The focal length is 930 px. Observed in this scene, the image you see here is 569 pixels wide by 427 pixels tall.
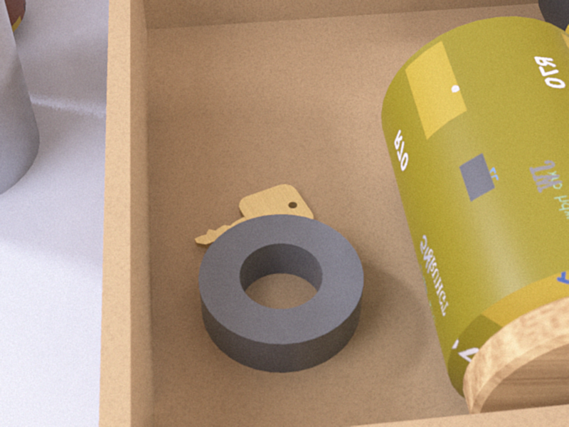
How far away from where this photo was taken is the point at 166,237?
396mm

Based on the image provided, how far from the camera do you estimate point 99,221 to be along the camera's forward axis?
40.6cm

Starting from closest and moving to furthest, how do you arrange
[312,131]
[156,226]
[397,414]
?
1. [397,414]
2. [156,226]
3. [312,131]

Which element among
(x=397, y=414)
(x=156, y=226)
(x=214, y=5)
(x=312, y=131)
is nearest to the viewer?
(x=397, y=414)

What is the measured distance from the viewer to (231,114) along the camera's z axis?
448 millimetres

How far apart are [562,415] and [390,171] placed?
0.183 m

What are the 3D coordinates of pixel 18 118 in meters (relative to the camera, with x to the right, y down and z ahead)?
(-0.116, -0.041, 0.407)

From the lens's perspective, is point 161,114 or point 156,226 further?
point 161,114

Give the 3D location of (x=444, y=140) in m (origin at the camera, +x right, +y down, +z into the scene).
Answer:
(0.056, -0.026, 0.331)

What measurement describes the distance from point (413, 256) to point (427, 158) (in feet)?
0.215

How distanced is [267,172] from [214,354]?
0.325ft

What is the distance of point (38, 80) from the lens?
1.540 ft

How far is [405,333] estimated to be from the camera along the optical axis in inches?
14.28

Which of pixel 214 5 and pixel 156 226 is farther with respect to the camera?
pixel 214 5

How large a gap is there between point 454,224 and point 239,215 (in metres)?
0.120

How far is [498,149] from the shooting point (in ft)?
1.027

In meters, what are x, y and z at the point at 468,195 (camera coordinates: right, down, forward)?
(0.061, -0.006, 0.311)

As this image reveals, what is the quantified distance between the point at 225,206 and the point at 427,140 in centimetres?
10.7

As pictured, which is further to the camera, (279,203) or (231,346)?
(279,203)

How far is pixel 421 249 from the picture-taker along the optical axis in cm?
33.2

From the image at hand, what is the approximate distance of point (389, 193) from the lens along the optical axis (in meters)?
0.413

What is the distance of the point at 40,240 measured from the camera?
1.306 feet

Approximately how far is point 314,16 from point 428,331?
0.207 metres
